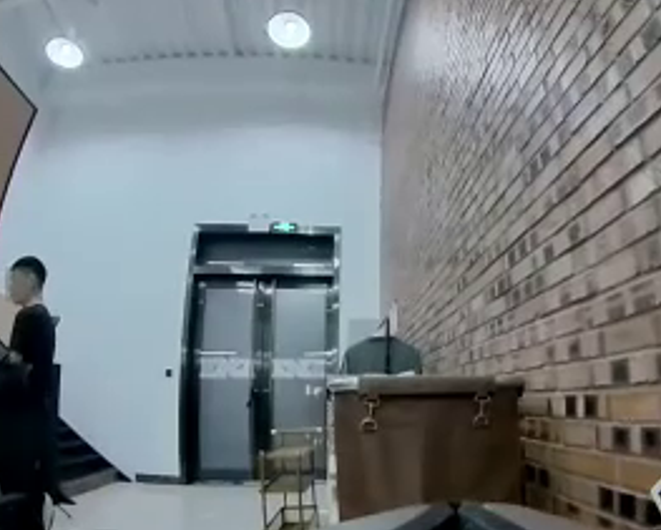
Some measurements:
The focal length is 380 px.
Query: Of the surface at column 380, row 373 and the surface at column 142, row 244, which one is farther from the camera?
Result: The surface at column 142, row 244.
Query: Tell me the distance from the camera to the surface at column 320, row 134. (in cm)
Result: Approx. 544 cm.
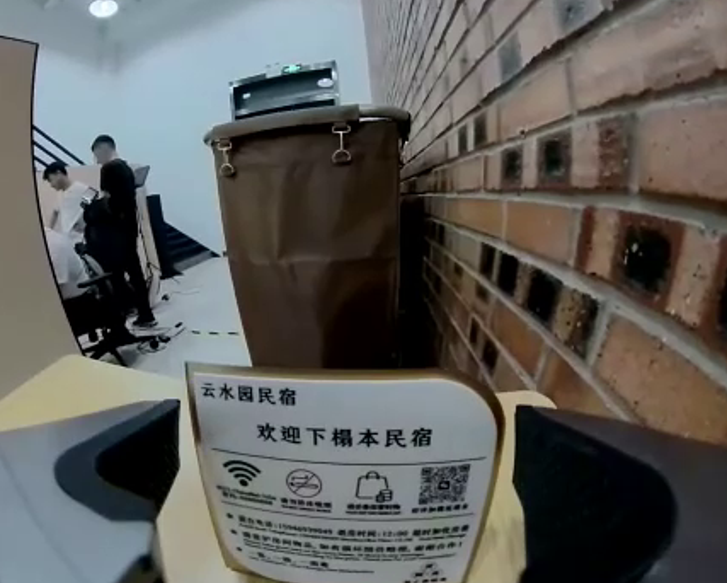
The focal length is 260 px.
Query: Of the surface at column 491, row 471 and the surface at column 274, row 273, which one is farther from the camera?
Result: The surface at column 274, row 273.
Query: Tell me the distance from the camera to the surface at column 513, row 142. (in cm)
Result: Approx. 24 cm.
